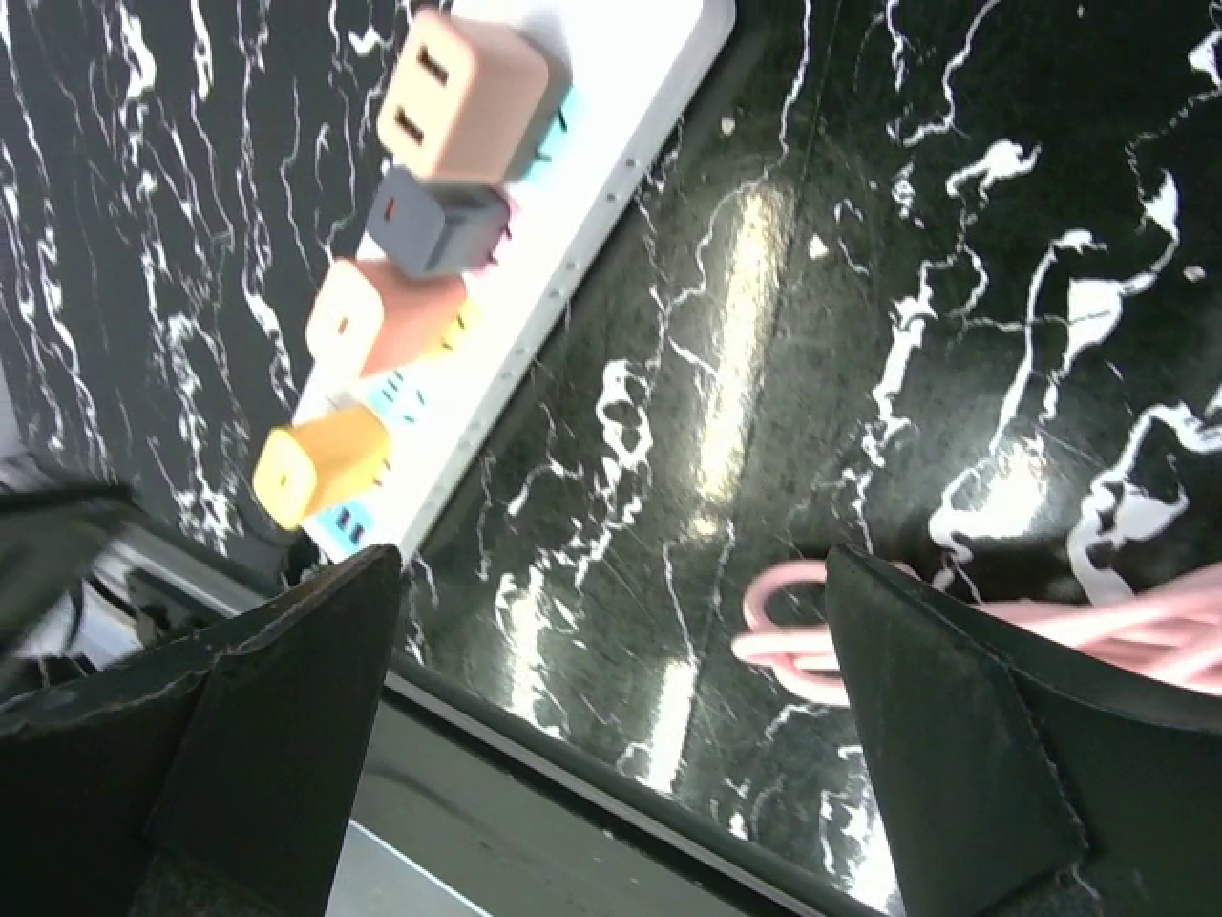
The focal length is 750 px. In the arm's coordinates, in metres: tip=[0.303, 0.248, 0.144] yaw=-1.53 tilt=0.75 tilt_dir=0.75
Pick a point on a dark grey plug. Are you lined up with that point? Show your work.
Dark grey plug: at (440, 230)
Going straight down, the gripper lands at: (814, 417)
Error right in the picture ≈ -0.103 m
Error up in the picture ≈ 0.062 m
Picture right, in the arm's axes = (cos(yaw), sin(yaw)) = (cos(-1.53), sin(-1.53)) = (0.041, -0.999)
Picture up, in the arm's axes = (-sin(yaw), cos(yaw)) = (0.999, 0.041)
Move = error right × picture right + error up × picture up = -0.103 × (0.041, -0.999) + 0.062 × (0.999, 0.041) = (0.058, 0.105) m
New position = tip + move = (0.303, 0.248) + (0.058, 0.105) = (0.361, 0.353) m
Length of the move = √(0.058² + 0.105²) = 0.120 m
Lined up (within 0.02 m)? 0.120 ≥ 0.02, so no
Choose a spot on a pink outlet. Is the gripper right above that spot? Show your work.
Pink outlet: at (375, 319)
Going straight down, the gripper lands at: (814, 417)
Error right in the picture ≈ -0.127 m
Error up in the picture ≈ 0.034 m
Picture right, in the arm's axes = (cos(yaw), sin(yaw)) = (cos(-1.53), sin(-1.53)) = (0.041, -0.999)
Picture up, in the arm's axes = (-sin(yaw), cos(yaw)) = (0.999, 0.041)
Move = error right × picture right + error up × picture up = -0.127 × (0.041, -0.999) + 0.034 × (0.999, 0.041) = (0.029, 0.128) m
New position = tip + move = (0.303, 0.248) + (0.029, 0.128) = (0.332, 0.376) m
Length of the move = √(0.029² + 0.128²) = 0.131 m
Lined up (within 0.02 m)? 0.131 ≥ 0.02, so no
